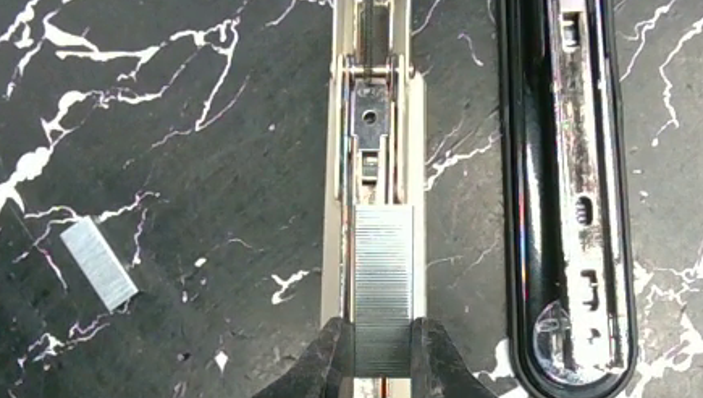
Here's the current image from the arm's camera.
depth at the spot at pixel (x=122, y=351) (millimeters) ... 249
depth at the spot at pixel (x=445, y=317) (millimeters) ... 234
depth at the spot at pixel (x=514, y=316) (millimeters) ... 224
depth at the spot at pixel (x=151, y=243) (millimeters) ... 251
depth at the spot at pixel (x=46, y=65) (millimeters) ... 264
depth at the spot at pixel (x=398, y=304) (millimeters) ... 147
